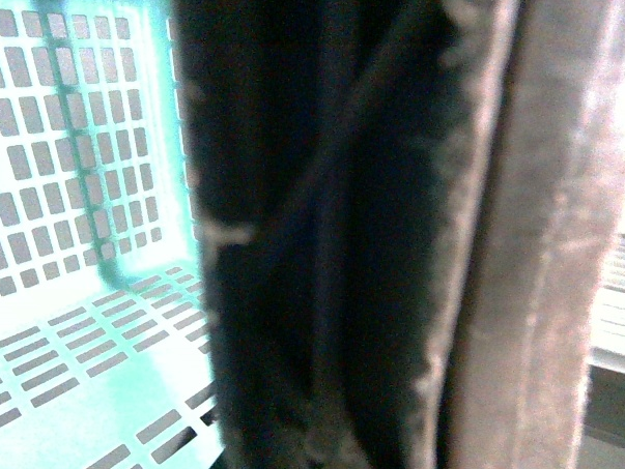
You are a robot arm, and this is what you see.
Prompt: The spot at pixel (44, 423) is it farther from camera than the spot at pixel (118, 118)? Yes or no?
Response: no

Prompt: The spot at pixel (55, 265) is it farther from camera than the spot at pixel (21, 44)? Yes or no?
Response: yes

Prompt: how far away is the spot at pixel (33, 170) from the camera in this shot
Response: ~26.5cm

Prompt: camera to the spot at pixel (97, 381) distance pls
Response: ~23.7cm

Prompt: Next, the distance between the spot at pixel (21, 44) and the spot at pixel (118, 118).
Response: ~6.7cm

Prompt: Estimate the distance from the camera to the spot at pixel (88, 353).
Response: ~25.6cm

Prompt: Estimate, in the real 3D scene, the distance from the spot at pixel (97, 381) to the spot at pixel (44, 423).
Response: ~3.2cm

